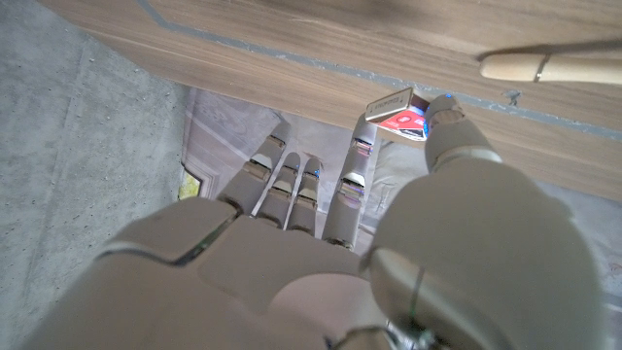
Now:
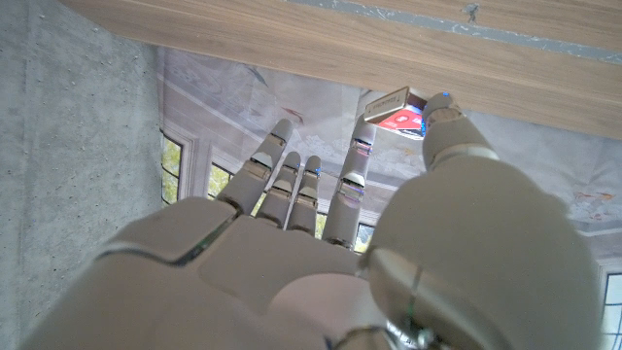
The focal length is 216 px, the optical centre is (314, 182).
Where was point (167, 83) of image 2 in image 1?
[195, 120]
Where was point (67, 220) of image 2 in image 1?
[78, 249]
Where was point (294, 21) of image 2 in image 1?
[329, 84]
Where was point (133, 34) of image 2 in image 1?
[170, 76]
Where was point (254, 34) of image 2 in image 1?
[286, 88]
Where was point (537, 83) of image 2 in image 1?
[572, 156]
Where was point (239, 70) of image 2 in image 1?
[265, 114]
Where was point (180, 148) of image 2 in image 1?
[199, 183]
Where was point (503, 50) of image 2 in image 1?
[540, 128]
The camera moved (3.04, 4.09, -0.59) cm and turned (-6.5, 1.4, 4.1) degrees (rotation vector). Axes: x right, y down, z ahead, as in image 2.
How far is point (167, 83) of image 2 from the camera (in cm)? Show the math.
Same point in image 1: (195, 120)
Lens distortion: small, but non-square pixels can throw off triangulation
Depth by eye ≈ 52.9 cm
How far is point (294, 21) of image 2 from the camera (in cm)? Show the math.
Same point in image 1: (329, 84)
Lens distortion: small, but non-square pixels can throw off triangulation
Depth by eye ≈ 30.1 cm
